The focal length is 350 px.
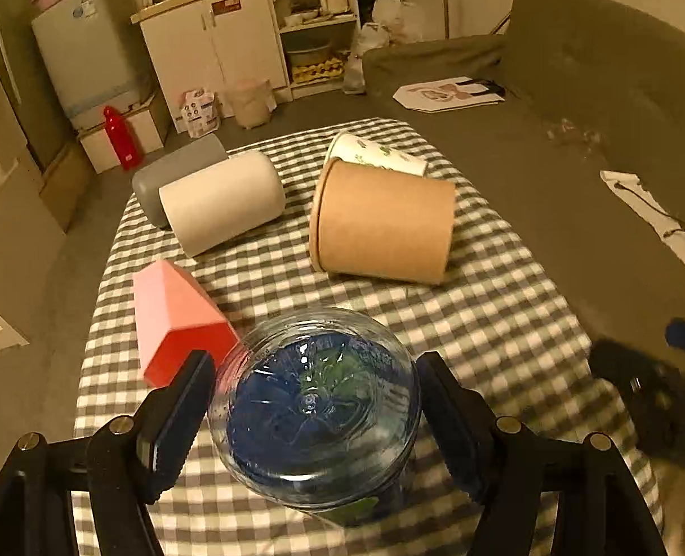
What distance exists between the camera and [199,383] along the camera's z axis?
93mm

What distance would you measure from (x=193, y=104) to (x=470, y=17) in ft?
4.70

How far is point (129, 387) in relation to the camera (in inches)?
8.35

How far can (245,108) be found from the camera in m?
1.52

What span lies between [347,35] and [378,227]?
2.09 meters

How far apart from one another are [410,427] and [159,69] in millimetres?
1995

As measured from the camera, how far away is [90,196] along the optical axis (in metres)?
1.42

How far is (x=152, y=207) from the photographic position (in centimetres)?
29.7

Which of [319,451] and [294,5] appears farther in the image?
[294,5]

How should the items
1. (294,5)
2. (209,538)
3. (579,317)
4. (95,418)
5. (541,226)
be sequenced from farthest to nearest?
(294,5)
(541,226)
(579,317)
(95,418)
(209,538)

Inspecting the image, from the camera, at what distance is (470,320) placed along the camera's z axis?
0.743 feet

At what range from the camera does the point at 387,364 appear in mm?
104

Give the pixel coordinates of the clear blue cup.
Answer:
[316, 417]

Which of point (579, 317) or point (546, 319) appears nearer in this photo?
point (546, 319)

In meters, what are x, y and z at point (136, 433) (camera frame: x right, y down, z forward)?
(-0.048, 0.038, 0.066)

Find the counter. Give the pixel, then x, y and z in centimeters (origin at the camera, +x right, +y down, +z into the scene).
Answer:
(497,310), at (11.1, 2.3, 23.0)

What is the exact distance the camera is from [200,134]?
1.63 m

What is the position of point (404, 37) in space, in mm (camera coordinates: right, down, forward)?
(378, -1334, 1583)

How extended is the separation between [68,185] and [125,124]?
0.45 metres
